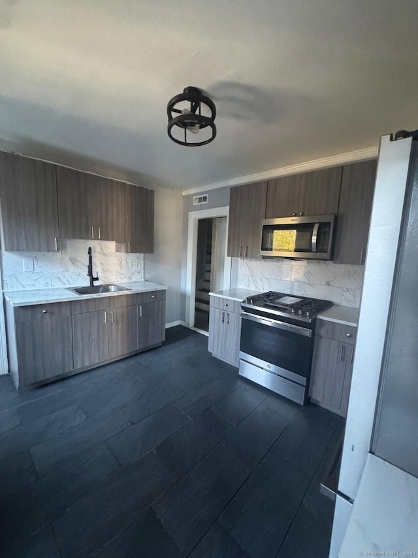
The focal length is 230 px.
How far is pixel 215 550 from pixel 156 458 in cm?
64

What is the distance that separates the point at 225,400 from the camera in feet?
7.49

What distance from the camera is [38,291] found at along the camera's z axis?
8.57 feet

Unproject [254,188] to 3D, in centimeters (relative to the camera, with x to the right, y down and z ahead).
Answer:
(57, -113, 283)

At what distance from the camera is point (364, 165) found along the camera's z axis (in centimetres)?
205

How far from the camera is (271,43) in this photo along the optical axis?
1160 mm

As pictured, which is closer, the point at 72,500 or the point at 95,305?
the point at 72,500

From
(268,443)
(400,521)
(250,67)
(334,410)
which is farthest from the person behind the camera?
(334,410)

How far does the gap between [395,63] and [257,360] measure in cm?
253

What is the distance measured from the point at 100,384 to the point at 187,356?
3.72 feet

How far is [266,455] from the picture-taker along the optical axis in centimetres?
170

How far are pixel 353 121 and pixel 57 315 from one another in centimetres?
324

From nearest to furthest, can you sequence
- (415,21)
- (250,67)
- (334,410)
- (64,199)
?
(415,21) < (250,67) < (334,410) < (64,199)

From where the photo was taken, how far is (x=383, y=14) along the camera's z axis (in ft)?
3.26

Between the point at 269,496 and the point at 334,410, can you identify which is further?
the point at 334,410

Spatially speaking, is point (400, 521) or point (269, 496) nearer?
point (400, 521)

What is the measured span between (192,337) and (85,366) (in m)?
1.67

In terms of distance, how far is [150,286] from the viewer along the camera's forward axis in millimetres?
3215

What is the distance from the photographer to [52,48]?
48.9 inches

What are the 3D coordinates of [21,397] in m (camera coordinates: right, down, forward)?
(-1.83, 1.15, 2.21)

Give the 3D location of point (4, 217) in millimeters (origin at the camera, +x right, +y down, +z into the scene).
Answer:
(-2022, -608, 2236)

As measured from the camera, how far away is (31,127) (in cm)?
209

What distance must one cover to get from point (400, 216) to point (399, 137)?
0.24 metres
